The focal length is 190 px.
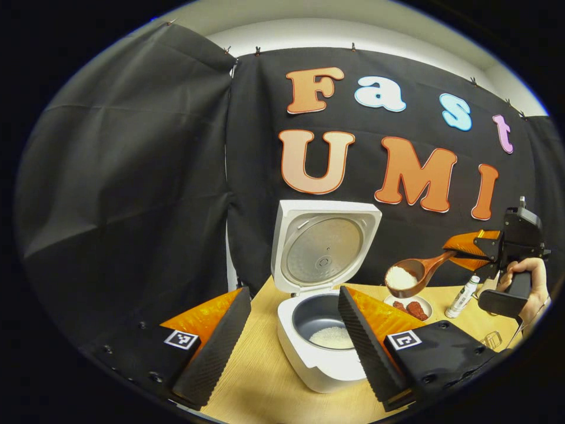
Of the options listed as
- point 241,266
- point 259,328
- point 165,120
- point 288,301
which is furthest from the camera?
point 241,266

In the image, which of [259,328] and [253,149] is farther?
[253,149]

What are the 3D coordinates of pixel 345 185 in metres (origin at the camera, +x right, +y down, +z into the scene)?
(0.257, -0.126, 0.731)

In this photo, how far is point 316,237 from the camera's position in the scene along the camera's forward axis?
35.1cm

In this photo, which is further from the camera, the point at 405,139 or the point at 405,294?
the point at 405,139

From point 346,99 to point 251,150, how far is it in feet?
1.702

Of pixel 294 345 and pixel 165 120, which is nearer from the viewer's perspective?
pixel 294 345

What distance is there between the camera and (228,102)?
2.617ft

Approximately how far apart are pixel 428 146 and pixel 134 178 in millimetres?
1105

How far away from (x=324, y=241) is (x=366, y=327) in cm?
28.4

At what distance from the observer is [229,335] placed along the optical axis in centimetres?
9.3

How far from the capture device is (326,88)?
66.3 cm

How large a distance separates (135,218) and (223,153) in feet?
1.789

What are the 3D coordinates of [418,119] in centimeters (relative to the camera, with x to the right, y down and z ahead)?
(57.5, -46.0, 55.9)

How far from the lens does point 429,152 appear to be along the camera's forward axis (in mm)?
574

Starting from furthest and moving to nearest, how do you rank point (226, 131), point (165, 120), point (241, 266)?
point (241, 266) > point (226, 131) > point (165, 120)

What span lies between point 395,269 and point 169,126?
0.824 metres

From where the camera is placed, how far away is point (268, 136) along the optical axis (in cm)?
82.3

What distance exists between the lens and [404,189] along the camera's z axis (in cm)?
64.6

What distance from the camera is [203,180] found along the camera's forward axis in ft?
2.476

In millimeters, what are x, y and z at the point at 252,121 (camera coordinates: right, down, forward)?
(-154, -500, 814)

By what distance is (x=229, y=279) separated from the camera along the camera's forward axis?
0.972 m

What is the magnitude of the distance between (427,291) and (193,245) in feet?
3.409
